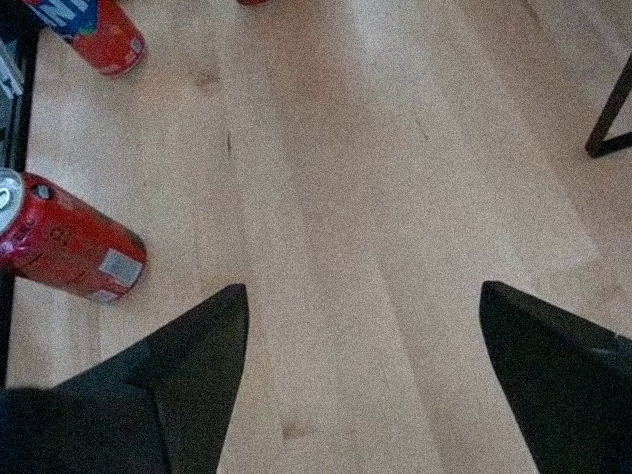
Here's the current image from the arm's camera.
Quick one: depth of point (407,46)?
Approximately 383 millimeters
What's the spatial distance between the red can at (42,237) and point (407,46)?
Approximately 326 millimeters
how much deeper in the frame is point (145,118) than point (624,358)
Approximately 371 millimeters
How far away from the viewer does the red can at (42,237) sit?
Approximately 270 millimeters
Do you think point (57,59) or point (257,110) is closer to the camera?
Point (257,110)
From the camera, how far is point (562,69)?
Approximately 333 millimeters
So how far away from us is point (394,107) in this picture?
Approximately 361 millimeters
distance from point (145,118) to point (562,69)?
Approximately 383 millimeters
